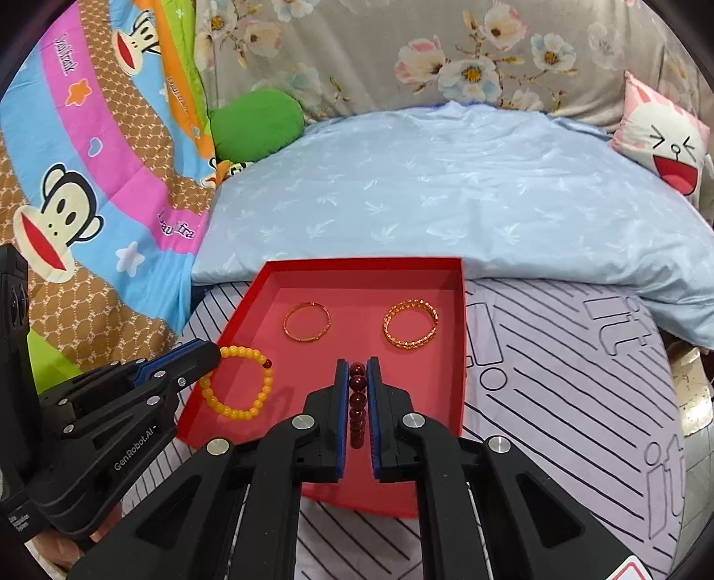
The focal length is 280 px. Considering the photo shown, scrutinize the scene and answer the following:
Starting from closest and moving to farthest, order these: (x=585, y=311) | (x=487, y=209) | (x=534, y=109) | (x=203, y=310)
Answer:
(x=585, y=311) < (x=487, y=209) < (x=203, y=310) < (x=534, y=109)

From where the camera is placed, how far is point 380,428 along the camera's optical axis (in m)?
0.073

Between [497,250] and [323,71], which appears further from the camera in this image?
[323,71]

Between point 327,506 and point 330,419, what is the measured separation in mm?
165

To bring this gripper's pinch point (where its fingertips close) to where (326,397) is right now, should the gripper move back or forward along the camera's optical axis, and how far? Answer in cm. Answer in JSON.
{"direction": "back", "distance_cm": 3.9}

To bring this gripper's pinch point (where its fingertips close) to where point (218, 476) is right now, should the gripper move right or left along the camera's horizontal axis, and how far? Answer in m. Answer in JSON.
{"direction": "left", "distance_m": 0.034}

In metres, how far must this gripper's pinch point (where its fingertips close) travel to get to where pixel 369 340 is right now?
0.157

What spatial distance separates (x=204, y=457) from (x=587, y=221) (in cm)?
47.3

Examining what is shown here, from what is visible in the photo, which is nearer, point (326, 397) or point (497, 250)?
point (326, 397)

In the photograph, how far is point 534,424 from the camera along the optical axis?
183mm

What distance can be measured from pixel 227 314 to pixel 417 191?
1.132ft

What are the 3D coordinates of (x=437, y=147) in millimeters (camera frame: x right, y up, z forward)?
(179, 349, 545)

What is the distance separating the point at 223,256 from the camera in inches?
15.73

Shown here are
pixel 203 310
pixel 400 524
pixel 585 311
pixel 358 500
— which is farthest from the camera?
pixel 203 310

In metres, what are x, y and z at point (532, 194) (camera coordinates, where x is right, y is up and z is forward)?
(0.279, 0.169, 0.357)

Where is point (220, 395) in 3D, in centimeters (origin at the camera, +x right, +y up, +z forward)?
(-15.0, -10.3, 26.2)

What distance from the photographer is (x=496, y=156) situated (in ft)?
1.557

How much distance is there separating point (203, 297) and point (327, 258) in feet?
0.860

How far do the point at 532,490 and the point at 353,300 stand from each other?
291 mm

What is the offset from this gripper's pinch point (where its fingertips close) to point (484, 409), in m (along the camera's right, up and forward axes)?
(0.107, -0.058, 0.078)

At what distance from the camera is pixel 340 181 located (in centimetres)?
49.2

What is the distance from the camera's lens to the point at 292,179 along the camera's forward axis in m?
0.562

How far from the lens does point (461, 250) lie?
0.300 metres

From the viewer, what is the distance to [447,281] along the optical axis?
0.296 m

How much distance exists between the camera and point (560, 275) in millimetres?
265

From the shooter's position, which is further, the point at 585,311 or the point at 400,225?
the point at 400,225

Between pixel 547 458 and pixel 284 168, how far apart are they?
75.8cm
